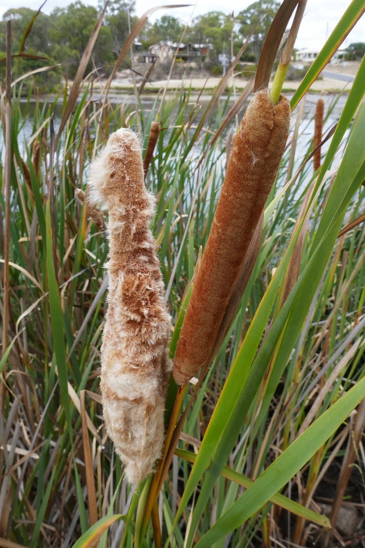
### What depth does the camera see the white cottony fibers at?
325 mm

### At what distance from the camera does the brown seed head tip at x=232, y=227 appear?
273 mm

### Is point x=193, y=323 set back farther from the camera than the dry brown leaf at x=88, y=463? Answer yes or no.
no

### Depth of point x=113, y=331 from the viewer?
334 mm

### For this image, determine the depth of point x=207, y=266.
289 mm

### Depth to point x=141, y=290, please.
325 mm

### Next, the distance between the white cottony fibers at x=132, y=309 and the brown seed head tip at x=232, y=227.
93 mm

